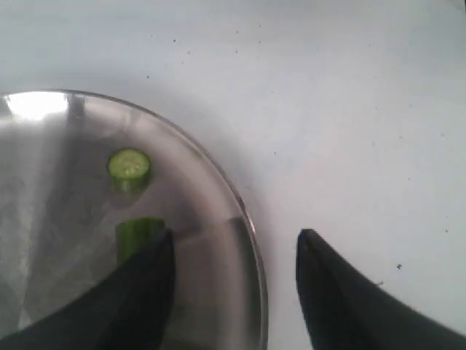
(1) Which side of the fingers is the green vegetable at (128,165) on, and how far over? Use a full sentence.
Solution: The left-right offset of the green vegetable at (128,165) with respect to the end effector is 2.7 inches left.
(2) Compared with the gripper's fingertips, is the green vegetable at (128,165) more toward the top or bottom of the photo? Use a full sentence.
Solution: The green vegetable at (128,165) is closer to the top edge than the gripper's fingertips.
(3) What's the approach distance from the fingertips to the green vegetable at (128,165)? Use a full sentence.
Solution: Depth-wise, along the approach, the green vegetable at (128,165) lies in front of the fingers by 4.4 inches.
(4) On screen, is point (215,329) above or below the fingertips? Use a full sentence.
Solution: Point (215,329) appears below the fingertips in the frame.
